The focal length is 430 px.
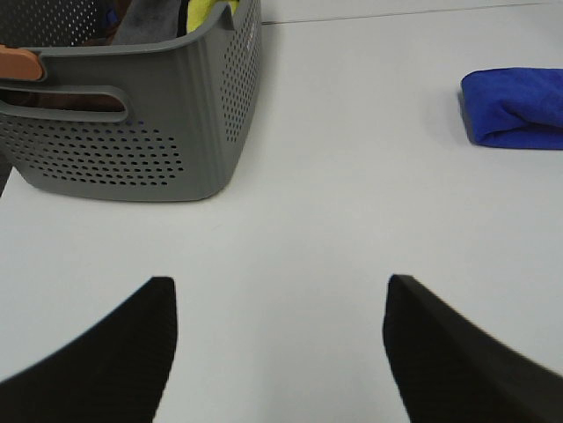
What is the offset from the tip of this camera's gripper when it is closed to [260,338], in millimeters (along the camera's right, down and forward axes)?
(-16, 93, 252)

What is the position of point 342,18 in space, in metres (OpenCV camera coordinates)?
(0.102, -0.281, 0.709)

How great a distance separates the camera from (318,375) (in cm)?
35.1

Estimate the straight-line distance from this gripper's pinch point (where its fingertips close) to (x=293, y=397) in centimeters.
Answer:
25.5

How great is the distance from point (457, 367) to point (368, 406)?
0.954 ft

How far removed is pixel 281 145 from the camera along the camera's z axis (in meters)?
0.53

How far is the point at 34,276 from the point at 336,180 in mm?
320

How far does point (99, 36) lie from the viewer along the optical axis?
1.886ft

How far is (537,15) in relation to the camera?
69.2 centimetres

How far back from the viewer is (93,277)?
1.369 ft

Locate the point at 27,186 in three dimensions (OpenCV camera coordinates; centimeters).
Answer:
(-28.7, -0.7, 49.8)

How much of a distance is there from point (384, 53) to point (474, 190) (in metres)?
0.27

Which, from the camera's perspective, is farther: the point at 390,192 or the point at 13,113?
the point at 390,192

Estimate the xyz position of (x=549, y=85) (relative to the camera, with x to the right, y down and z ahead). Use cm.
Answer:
(30.9, -12.2, 50.3)

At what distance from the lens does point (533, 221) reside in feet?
1.44

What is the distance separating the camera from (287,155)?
20.24 inches

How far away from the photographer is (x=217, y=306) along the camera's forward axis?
0.39 metres

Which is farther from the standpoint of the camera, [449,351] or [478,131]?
[478,131]

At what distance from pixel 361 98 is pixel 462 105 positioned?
126 mm

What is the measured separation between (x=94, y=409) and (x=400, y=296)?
70 millimetres

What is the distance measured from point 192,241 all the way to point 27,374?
372mm

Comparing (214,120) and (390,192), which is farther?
(390,192)

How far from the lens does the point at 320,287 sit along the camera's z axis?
1.317 feet

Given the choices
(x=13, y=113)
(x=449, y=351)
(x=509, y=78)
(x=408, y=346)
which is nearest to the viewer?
(x=449, y=351)

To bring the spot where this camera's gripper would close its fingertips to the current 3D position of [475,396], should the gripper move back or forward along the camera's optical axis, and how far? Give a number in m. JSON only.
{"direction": "back", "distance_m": 0.048}

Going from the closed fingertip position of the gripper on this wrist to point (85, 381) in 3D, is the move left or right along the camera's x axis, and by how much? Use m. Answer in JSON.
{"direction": "left", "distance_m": 0.031}

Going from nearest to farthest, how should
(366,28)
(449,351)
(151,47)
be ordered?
(449,351), (151,47), (366,28)
